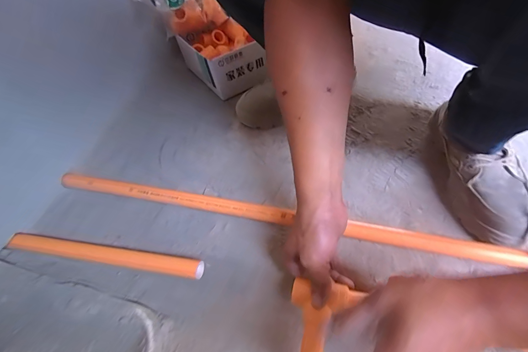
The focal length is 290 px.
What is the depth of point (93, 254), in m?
0.425
